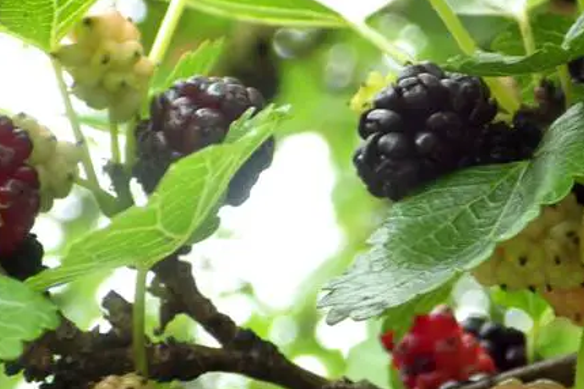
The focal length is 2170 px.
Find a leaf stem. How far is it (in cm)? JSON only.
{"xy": [83, 144], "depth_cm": 28.0}
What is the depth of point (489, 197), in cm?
26.7
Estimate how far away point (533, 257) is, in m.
0.278
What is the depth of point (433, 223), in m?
0.263
